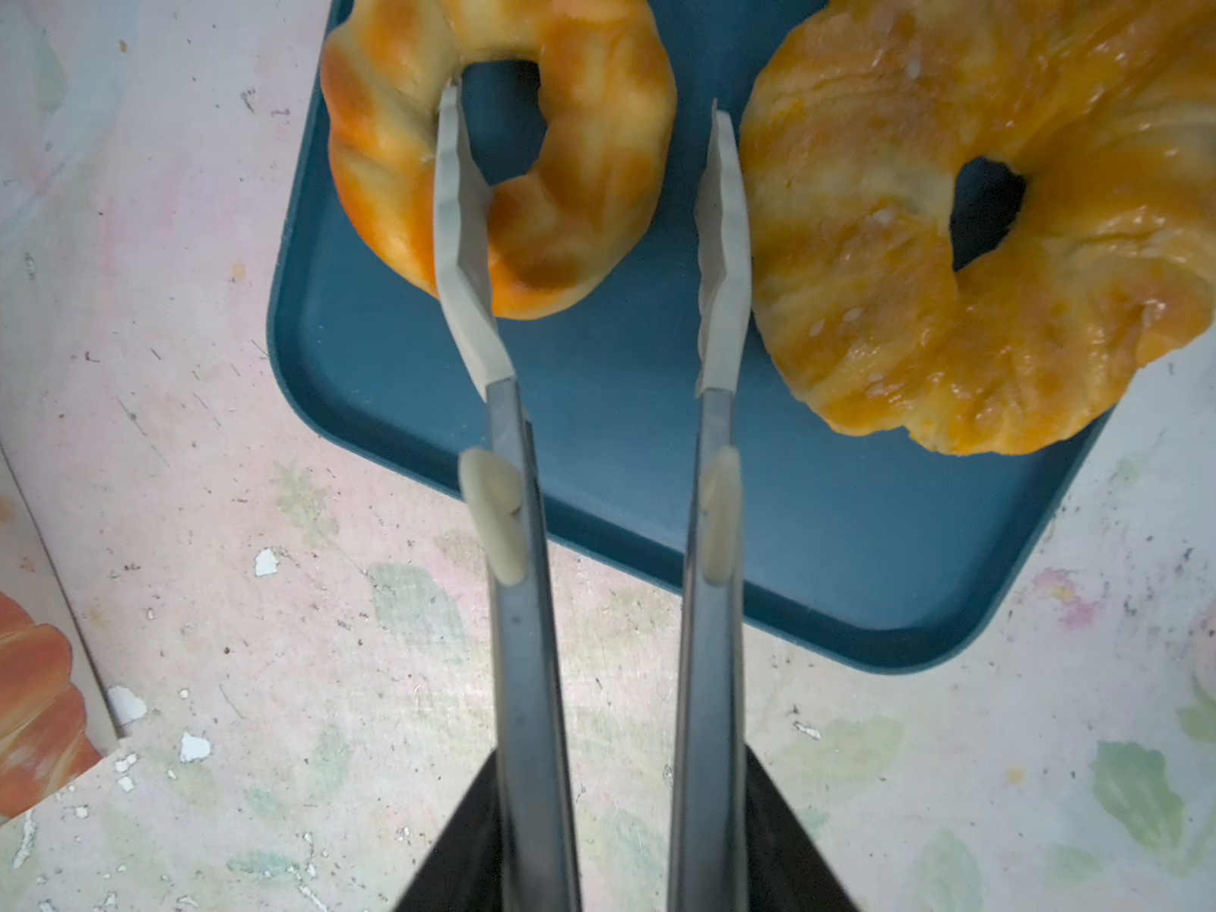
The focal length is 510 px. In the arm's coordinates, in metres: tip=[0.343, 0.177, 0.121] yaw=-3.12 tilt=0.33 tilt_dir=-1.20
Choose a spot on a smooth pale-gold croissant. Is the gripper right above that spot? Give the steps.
Smooth pale-gold croissant: at (1125, 99)
Spot straight below the gripper: (637, 584)
Offset right in the picture ≈ 0.120 m
Offset up in the picture ≈ 0.131 m
Picture right, in the arm's axes = (cos(yaw), sin(yaw)) = (cos(-3.12), sin(-3.12)) = (-1.000, -0.022)
Picture up, in the arm's axes = (-sin(yaw), cos(yaw)) = (0.022, -1.000)
Move = offset right × picture right + offset up × picture up = 0.120 × (-1.000, -0.022) + 0.131 × (0.022, -1.000) = (-0.117, -0.134) m
Target = tip + move = (0.343, 0.177) + (-0.117, -0.134) = (0.226, 0.043) m
Distance to move = √((-0.117)² + (-0.134)²) = 0.178 m
Lined up (within 0.02 m)? 0.178 ≥ 0.02, so no
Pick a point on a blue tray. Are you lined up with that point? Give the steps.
Blue tray: at (892, 533)
Spot straight below the gripper: (637, 584)
Offset right in the picture ≈ 0.091 m
Offset up in the picture ≈ 0.017 m
Picture right, in the arm's axes = (cos(yaw), sin(yaw)) = (cos(-3.12), sin(-3.12)) = (-1.000, -0.022)
Picture up, in the arm's axes = (-sin(yaw), cos(yaw)) = (0.022, -1.000)
Move = offset right × picture right + offset up × picture up = 0.091 × (-1.000, -0.022) + 0.017 × (0.022, -1.000) = (-0.091, -0.019) m
Target = tip + move = (0.343, 0.177) + (-0.091, -0.019) = (0.252, 0.158) m
Distance to move = √((-0.091)² + (-0.019)²) = 0.093 m
Lined up (within 0.02 m)? 0.093 ≥ 0.02, so no
